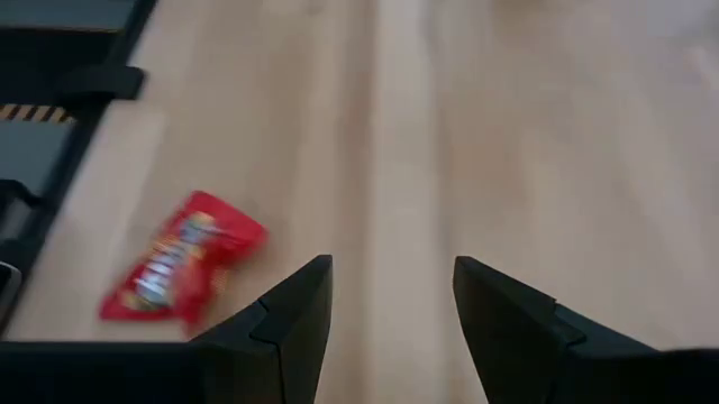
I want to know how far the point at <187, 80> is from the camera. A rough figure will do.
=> Estimated at 26 cm.
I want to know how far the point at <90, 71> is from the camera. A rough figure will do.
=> Estimated at 26 cm.
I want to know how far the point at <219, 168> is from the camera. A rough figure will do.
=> Estimated at 23 cm.
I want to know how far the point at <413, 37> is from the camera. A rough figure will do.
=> Estimated at 28 cm.
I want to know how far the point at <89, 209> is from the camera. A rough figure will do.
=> Estimated at 22 cm.
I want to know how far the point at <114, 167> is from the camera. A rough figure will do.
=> Estimated at 23 cm.
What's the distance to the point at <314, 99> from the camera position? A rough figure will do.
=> About 25 cm from the camera.
